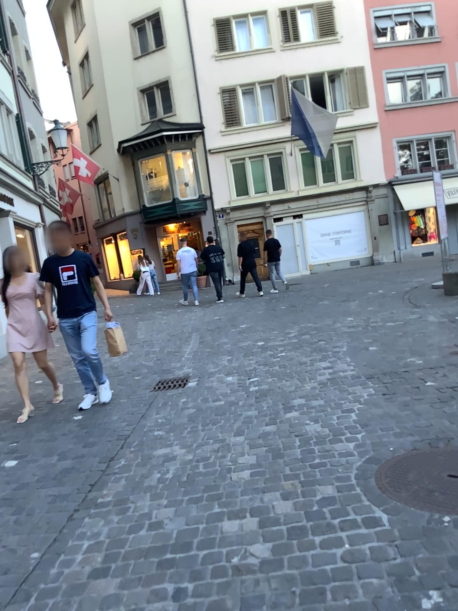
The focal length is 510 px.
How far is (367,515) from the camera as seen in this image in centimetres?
223

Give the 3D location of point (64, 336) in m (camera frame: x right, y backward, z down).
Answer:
(-1.55, -4.80, 0.36)

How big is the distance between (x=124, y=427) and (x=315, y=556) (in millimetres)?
2366

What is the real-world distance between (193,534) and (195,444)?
1154 millimetres

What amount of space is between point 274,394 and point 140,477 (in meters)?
1.58

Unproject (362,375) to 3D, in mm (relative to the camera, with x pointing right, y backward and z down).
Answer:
(1162, -4375, 654)

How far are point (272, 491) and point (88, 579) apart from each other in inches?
37.9

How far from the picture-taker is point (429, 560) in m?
1.87

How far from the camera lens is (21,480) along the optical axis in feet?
10.7

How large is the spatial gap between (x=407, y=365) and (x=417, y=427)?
139 centimetres

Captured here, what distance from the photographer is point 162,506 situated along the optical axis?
8.73 ft

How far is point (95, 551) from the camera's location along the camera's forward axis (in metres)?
2.33

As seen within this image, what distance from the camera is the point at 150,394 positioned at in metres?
4.99

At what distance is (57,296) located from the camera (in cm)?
467

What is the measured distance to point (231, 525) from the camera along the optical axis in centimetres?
236

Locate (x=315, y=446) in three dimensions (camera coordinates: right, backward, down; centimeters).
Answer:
(53, -306, 89)

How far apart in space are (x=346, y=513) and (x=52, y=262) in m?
3.47

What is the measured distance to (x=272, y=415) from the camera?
379 centimetres
